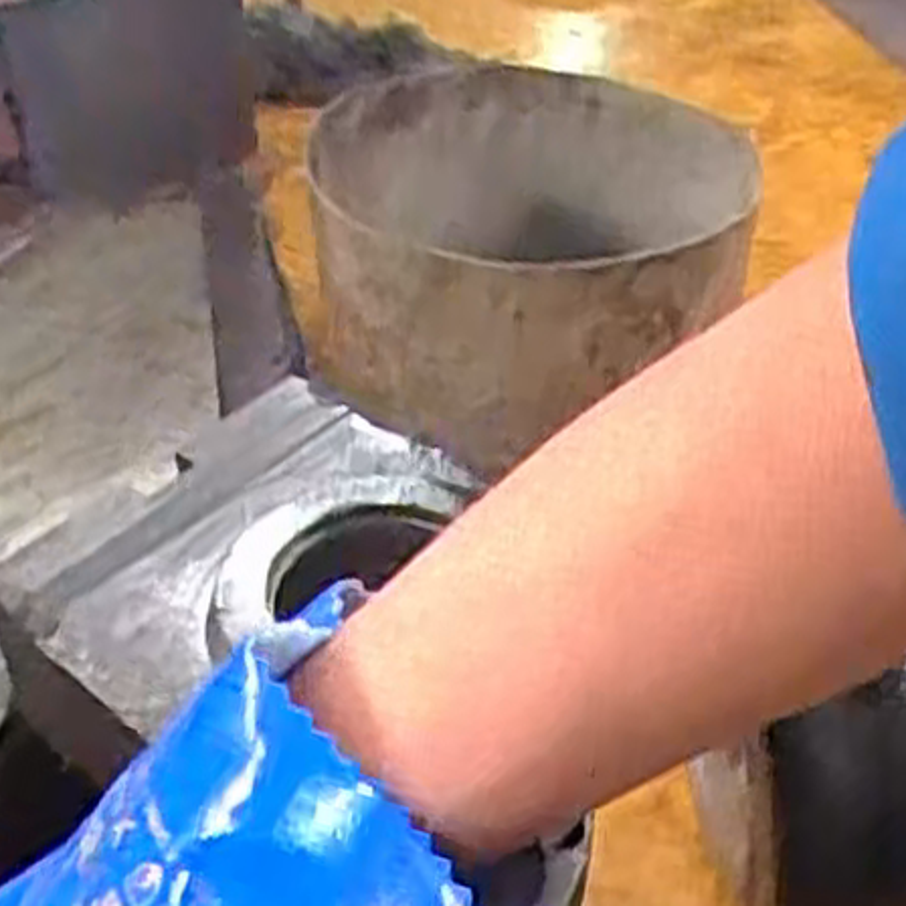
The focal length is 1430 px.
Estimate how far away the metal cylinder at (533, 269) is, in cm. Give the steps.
Edge pixels: (311, 216), (757, 216)
True span ~ 28.2 cm
Span in the image = 757 - 311 = 446 px
Distance from the camera = focal length * true span / span in the image = 1430 * 28.2 / 446 = 90.4 cm
